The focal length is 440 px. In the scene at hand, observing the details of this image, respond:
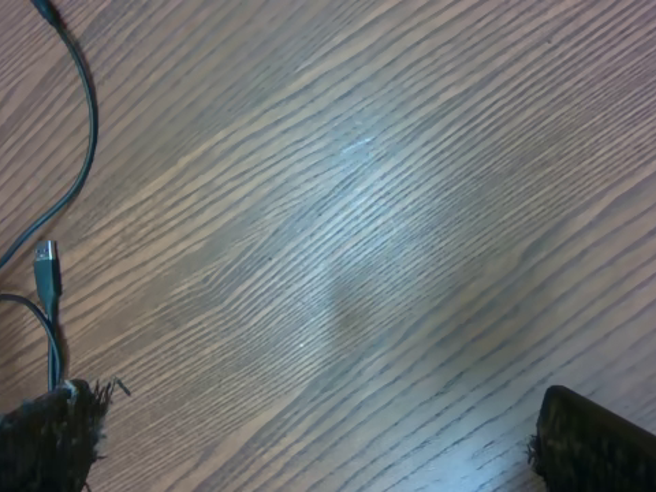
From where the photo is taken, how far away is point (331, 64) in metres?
0.269

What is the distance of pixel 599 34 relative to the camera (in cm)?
24.3

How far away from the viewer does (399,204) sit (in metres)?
0.262

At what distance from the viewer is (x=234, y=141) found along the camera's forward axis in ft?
0.917

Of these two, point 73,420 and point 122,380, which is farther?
point 122,380

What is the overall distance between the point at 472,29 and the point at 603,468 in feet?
0.805

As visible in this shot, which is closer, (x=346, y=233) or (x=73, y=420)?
(x=73, y=420)

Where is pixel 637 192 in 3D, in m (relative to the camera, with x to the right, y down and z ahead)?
(0.168, -0.029, 0.240)

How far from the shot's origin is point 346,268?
0.875 feet

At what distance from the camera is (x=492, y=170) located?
9.96 inches

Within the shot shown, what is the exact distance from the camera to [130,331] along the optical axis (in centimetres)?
29.1

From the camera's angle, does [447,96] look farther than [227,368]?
No

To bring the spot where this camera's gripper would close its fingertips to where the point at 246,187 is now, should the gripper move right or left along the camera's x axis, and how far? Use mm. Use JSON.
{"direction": "left", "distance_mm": 50}

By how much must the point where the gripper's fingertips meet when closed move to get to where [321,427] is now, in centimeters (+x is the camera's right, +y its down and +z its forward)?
(-0.3, 7.5, 17.4)

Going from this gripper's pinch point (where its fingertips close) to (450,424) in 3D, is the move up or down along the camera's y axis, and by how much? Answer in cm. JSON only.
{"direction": "down", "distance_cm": 6.9}

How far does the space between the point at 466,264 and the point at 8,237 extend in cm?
30.9

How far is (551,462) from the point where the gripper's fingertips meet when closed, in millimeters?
48

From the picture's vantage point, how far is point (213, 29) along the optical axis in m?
0.282

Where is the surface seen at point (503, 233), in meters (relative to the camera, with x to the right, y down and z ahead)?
(0.099, -0.007, 0.252)

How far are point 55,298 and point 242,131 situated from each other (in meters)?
0.170

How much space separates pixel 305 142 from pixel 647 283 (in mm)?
207

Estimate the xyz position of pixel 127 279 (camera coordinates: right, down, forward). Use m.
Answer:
(-0.132, 0.022, 0.292)

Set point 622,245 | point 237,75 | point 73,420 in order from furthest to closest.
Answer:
point 237,75, point 622,245, point 73,420

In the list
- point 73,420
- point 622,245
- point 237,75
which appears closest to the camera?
point 73,420

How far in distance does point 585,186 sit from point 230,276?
213 millimetres

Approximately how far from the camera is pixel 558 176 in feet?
0.810

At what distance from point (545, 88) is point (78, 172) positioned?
299 mm
